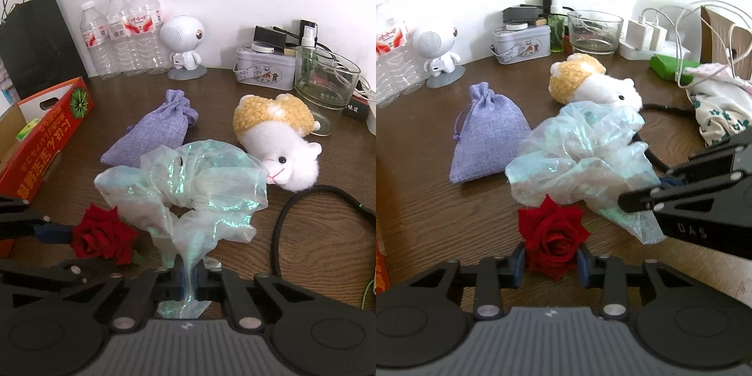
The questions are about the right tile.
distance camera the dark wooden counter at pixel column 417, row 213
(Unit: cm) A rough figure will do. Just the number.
19
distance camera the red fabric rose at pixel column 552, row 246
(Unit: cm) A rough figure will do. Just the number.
14
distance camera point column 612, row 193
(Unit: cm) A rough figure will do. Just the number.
17
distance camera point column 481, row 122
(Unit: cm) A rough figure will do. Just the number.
20
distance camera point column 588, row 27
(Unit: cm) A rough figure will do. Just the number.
24
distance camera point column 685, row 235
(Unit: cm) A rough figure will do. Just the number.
10
